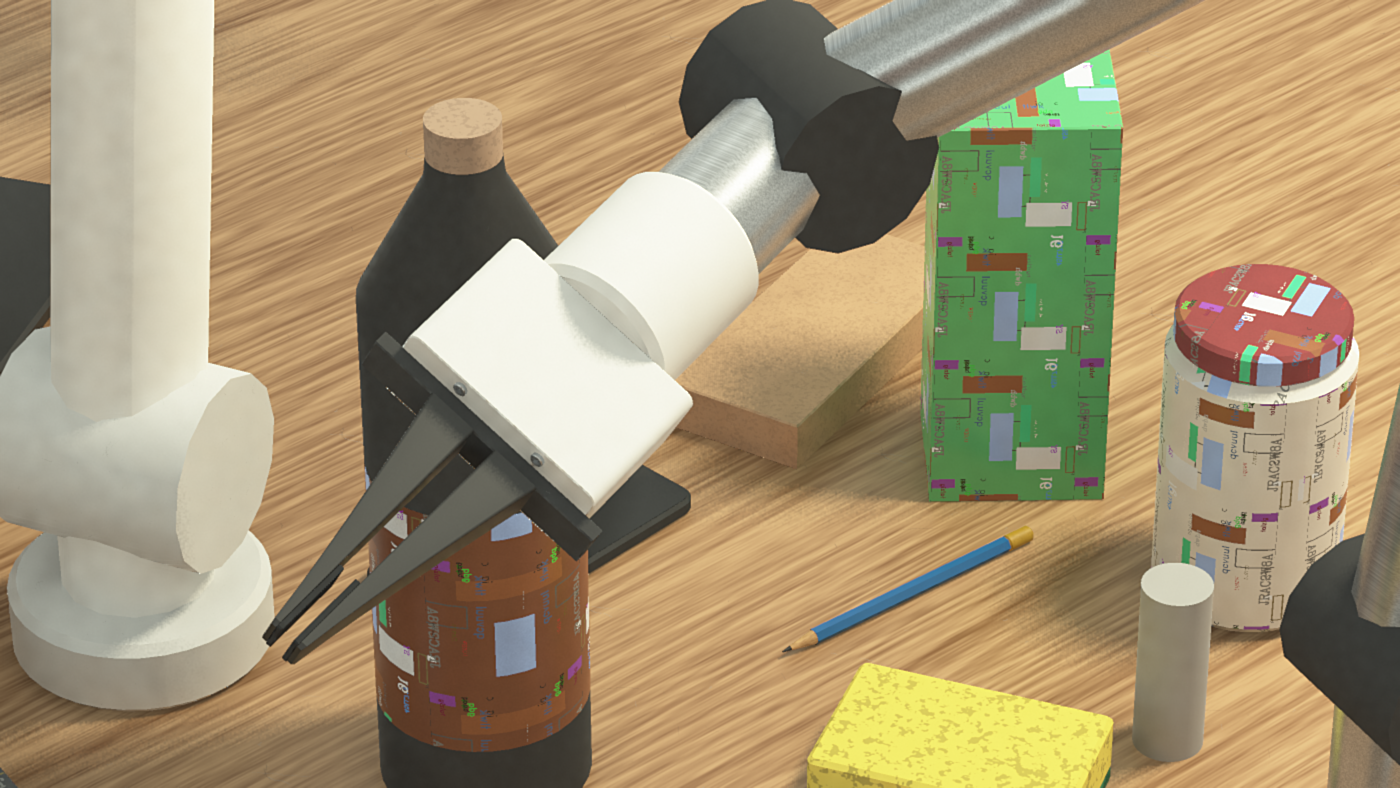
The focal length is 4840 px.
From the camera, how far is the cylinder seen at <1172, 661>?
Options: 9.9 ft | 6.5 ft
6.5 ft
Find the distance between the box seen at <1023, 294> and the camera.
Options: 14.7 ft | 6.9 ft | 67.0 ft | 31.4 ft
6.9 ft
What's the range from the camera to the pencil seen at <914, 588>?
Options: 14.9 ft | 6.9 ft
6.9 ft
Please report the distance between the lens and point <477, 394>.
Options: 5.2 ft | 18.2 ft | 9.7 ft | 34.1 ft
5.2 ft
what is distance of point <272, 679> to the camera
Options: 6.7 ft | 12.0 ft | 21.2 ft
6.7 ft
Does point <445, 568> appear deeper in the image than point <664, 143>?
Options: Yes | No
No
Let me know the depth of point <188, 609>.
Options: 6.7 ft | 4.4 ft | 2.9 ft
6.7 ft
